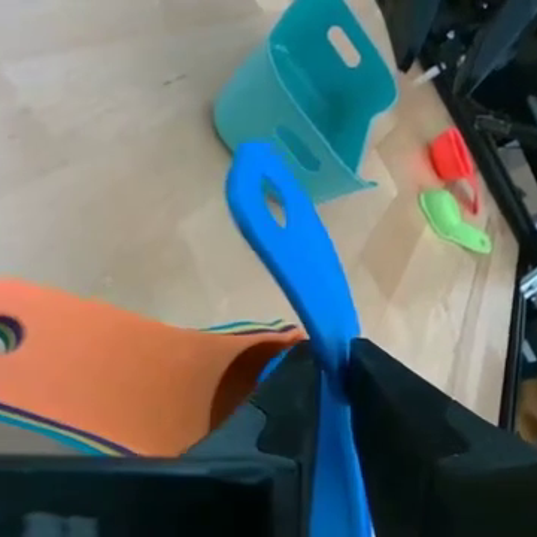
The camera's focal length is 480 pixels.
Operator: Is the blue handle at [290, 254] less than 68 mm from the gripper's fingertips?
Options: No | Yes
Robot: Yes
